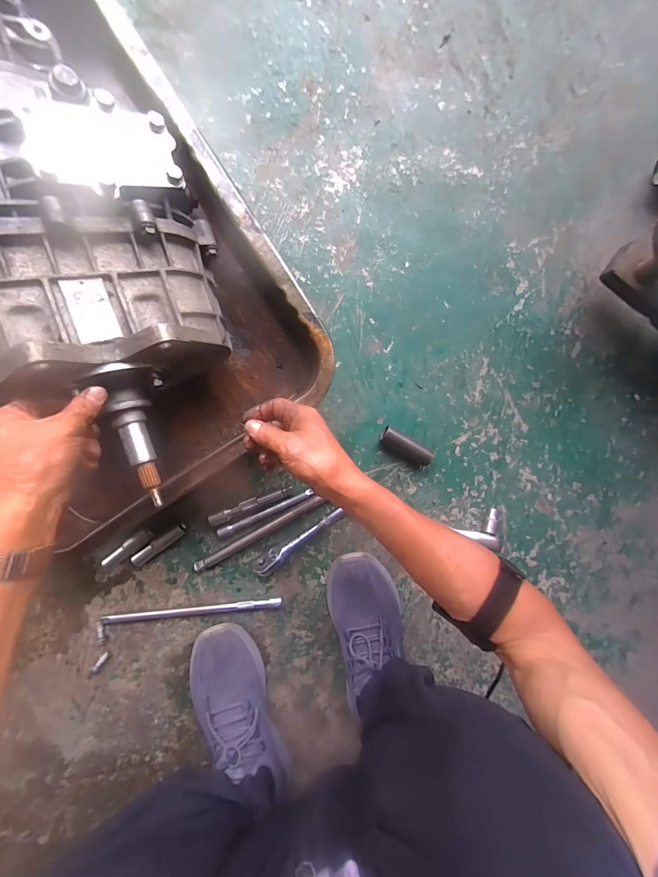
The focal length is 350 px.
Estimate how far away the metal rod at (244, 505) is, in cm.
51.2
